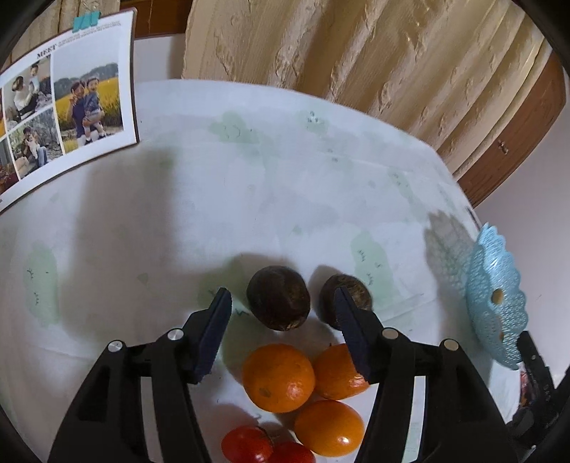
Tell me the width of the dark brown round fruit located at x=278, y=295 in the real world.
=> 3.4 centimeters
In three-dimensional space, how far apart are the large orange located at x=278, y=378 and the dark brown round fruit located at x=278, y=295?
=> 4.4 centimeters
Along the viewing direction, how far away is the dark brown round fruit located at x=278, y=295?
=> 11.4 centimeters
